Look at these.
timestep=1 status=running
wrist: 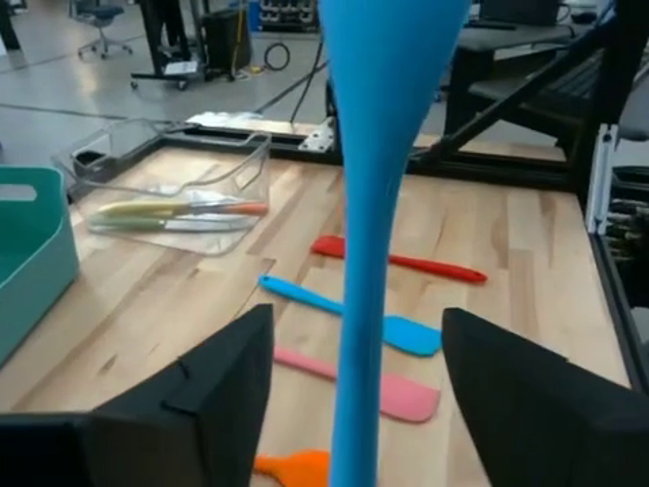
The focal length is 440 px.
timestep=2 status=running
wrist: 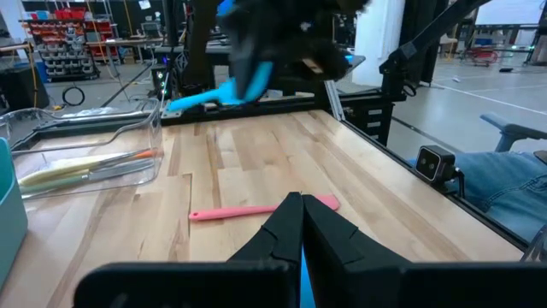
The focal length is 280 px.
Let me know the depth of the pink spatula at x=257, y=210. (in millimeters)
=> 324 millimetres or so.
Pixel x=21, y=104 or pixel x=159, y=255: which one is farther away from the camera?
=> That's pixel x=21, y=104.
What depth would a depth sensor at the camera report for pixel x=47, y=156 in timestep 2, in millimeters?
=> The camera is 469 millimetres from pixel x=47, y=156 in timestep 2.
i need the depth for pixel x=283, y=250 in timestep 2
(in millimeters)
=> Somewhere near 63 millimetres.
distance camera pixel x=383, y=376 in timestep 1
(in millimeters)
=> Roughly 380 millimetres from the viewpoint.
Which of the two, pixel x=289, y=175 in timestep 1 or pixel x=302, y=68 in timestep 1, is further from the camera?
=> Pixel x=302, y=68 in timestep 1, it's more distant.
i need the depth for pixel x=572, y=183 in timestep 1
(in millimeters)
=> The depth is 661 millimetres.
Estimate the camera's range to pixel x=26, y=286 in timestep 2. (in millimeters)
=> About 258 millimetres.
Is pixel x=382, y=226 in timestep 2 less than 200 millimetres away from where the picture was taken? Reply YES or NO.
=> NO
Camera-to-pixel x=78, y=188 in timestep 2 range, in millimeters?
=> Somewhere near 385 millimetres.
